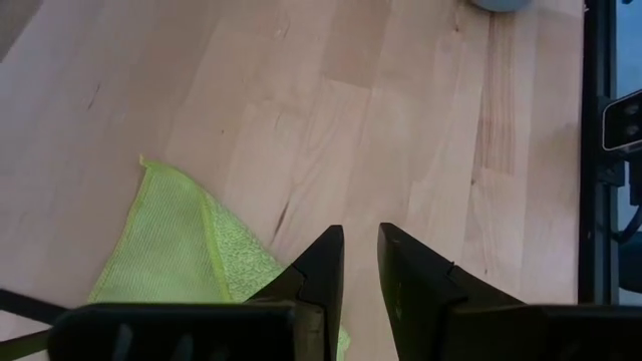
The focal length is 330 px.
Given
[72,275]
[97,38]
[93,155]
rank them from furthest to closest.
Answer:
1. [97,38]
2. [93,155]
3. [72,275]

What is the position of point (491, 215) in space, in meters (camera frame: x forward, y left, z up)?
(0.253, -0.131, -0.025)

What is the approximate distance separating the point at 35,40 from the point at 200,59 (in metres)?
0.127

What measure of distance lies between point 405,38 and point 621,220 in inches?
9.10

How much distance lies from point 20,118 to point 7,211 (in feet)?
0.226

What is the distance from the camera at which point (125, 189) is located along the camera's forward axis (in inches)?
9.05

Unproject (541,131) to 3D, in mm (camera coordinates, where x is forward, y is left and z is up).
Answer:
(278, -188, 45)

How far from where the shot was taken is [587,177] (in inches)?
10.58

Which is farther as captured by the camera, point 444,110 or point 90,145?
point 444,110

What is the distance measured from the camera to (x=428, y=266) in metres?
0.073

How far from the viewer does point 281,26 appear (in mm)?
278

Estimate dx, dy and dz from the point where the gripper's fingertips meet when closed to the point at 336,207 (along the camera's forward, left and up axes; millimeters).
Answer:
(132, 1, 2)

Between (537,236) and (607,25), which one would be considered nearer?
(537,236)

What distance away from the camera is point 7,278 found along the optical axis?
20.7 centimetres

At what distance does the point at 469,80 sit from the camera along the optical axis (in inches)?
11.16

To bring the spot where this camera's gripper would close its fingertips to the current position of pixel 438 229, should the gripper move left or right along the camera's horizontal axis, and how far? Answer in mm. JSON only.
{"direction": "right", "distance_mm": 77}

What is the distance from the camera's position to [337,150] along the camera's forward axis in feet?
0.832

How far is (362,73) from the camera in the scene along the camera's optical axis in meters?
0.274

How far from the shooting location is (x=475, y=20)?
0.991 feet

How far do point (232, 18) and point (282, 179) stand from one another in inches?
5.90

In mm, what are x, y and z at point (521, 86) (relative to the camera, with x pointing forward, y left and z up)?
(287, -176, 87)

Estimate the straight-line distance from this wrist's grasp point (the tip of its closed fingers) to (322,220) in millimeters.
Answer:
129

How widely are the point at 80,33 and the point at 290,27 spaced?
0.553 ft

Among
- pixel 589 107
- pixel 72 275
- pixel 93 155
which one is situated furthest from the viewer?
pixel 589 107

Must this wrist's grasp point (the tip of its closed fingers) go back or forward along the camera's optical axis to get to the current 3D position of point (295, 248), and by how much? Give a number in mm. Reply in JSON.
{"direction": "forward", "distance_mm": 122}

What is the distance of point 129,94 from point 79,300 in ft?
0.493

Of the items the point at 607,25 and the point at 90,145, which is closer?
the point at 90,145
